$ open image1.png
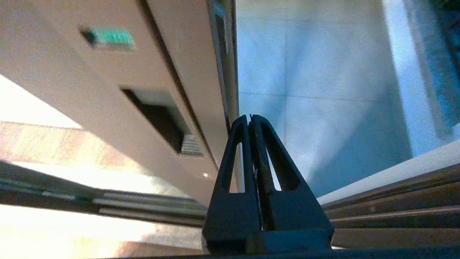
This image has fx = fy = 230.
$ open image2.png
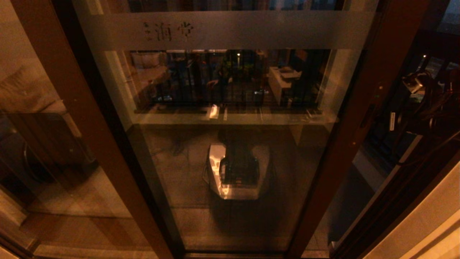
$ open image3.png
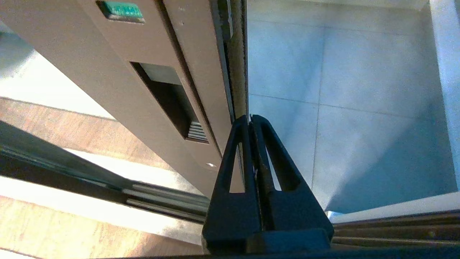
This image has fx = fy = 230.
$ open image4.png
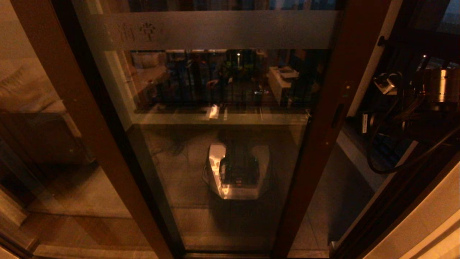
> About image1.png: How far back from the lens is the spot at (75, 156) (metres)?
The spot at (75, 156) appears at a camera distance of 1.189m.
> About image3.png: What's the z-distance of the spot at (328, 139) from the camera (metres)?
The spot at (328, 139) sits 1.215m from the camera.
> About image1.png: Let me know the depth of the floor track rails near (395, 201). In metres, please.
The z-distance from the camera to the floor track rails near (395, 201) is 0.385m.
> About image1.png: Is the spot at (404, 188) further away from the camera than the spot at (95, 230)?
Nope
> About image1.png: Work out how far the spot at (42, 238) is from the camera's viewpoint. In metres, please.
The camera sees the spot at (42, 238) at a depth of 1.109m.
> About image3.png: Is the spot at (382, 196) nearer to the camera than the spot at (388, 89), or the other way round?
Of the spot at (388, 89) and the spot at (382, 196), the one in front from the camera's view is the spot at (382, 196).
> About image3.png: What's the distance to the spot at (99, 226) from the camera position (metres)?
From the lens, the spot at (99, 226) is about 1.138m away.
